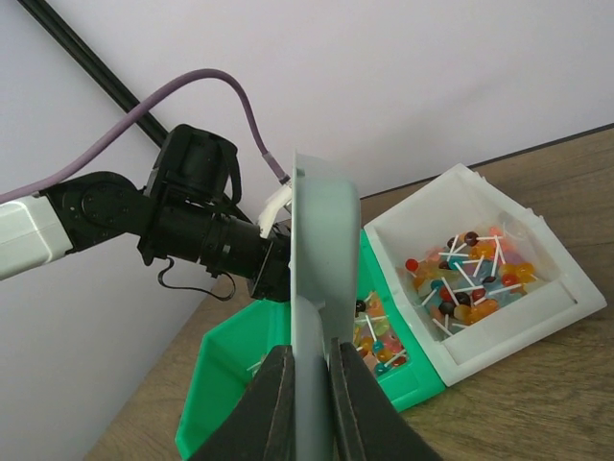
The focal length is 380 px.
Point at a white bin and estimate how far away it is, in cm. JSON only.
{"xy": [459, 201], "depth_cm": 38.7}
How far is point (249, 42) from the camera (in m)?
0.574
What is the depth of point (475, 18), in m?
0.415
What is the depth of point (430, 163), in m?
0.578
